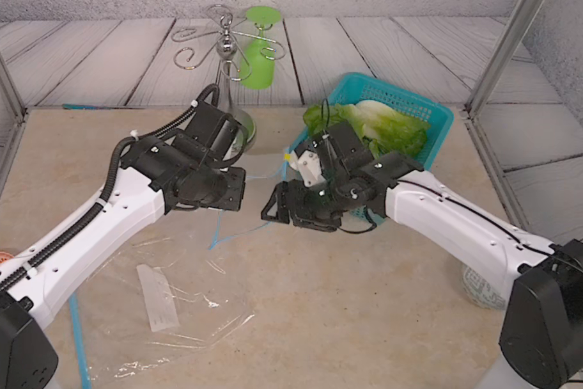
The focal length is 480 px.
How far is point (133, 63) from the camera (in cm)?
117.6
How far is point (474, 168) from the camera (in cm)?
111.6
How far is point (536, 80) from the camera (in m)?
1.033
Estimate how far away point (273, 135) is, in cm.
118.6
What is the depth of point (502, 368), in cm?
54.1
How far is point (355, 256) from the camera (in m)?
0.971
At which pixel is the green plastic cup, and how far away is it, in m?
(257, 62), 1.083 m
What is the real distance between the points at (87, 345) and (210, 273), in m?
0.255
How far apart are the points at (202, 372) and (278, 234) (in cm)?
30.9
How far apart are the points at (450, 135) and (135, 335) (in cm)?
77.2
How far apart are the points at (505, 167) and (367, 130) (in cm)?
36.8
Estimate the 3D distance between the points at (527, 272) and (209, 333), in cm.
55.6
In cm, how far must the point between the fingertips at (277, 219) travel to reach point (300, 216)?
11.0
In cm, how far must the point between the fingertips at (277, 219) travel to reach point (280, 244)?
14.9
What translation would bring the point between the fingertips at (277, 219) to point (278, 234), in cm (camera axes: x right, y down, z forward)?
1.9, 5.5, 15.0
